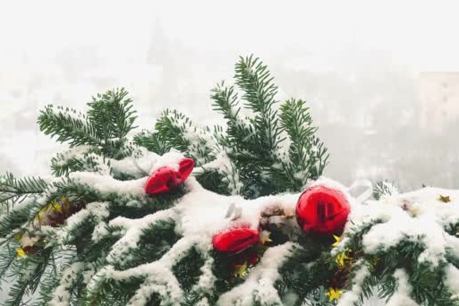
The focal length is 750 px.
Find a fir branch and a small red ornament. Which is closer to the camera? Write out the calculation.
Fir branch: pixel (68, 126), depth: about 97.7 cm
Small red ornament: pixel (322, 210), depth: about 77.7 cm
Compare the depths: 77.7 < 97.7
Closer: small red ornament
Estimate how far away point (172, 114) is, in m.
1.00
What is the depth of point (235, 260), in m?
0.79
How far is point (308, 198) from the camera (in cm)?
78.9
